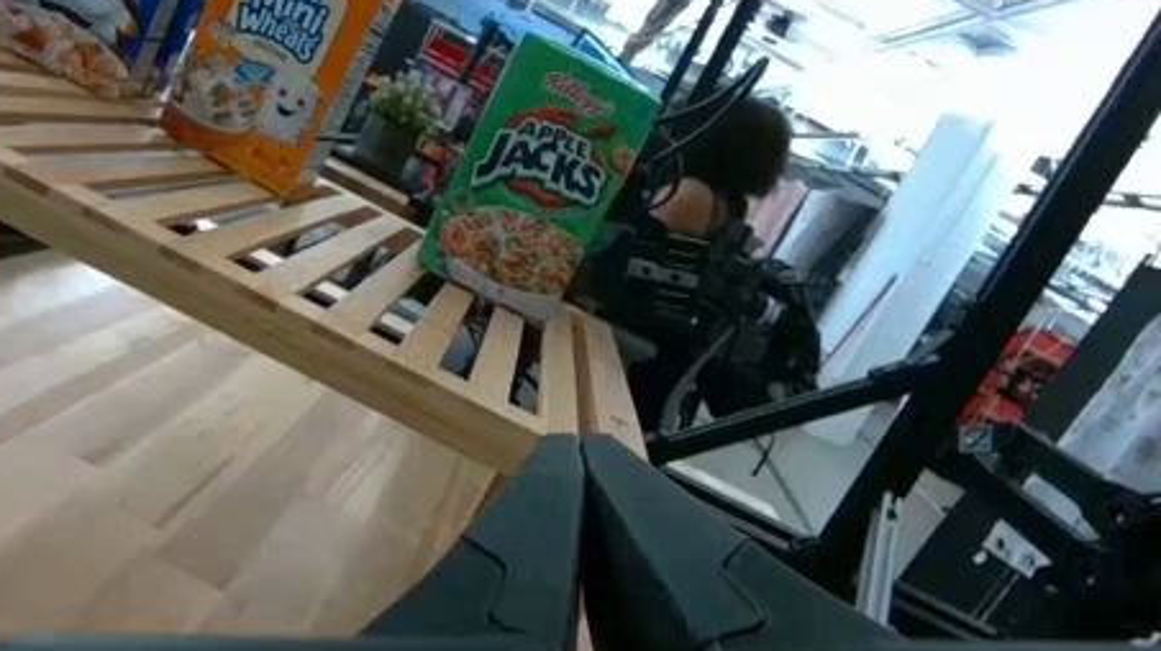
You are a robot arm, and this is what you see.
1. Let's figure out how wide the green cereal box near x=565, y=121 is.
(A) 20 mm
(B) 38 mm
(C) 135 mm
(D) 72 mm
(D) 72 mm
2. Tell me how long the green cereal box near x=565, y=121 is, end to end.
(A) 200 mm
(B) 121 mm
(B) 121 mm
3. Estimate the distance from the camera to the green cereal box near x=565, y=121.
(A) 391 mm
(B) 236 mm
(A) 391 mm
